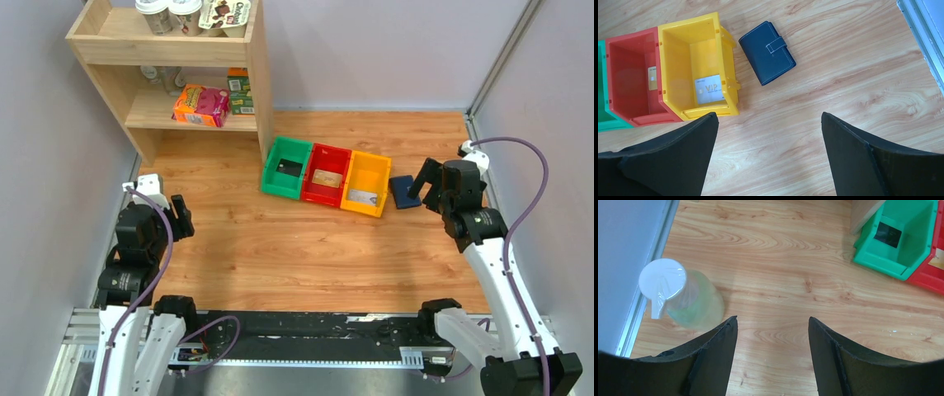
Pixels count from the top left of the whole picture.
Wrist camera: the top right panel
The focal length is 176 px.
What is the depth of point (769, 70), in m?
0.330
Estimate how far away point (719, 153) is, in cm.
36.6
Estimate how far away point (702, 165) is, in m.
0.117
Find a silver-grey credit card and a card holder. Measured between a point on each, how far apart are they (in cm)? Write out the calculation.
Silver-grey credit card: pixel (708, 89), depth ≈ 36.8 cm
Card holder: pixel (767, 53), depth ≈ 33.1 cm
Offset in the image plane ≈ 14.1 cm
Depth offset = 36.8 - 33.1 = 3.7 cm
Total distance = sqrt(offset in the image plane^2 + depth offset^2) = sqrt(14.1^2 + 3.7^2) = 14.6 cm
